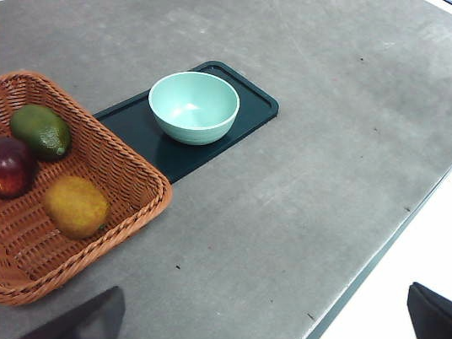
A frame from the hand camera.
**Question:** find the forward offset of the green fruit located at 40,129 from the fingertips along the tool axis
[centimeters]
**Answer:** 34.3

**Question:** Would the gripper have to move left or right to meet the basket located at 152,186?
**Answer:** left

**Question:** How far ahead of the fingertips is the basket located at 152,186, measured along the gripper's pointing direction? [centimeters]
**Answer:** 30.0

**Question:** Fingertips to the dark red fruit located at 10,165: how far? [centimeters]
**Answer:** 40.6

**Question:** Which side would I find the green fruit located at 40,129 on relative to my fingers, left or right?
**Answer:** left

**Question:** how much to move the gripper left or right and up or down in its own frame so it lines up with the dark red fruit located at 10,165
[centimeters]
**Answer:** left 27.6; down 3.6

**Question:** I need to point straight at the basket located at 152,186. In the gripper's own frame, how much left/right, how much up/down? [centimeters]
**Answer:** left 13.0; down 6.2

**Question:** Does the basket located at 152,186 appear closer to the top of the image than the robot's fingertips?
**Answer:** yes

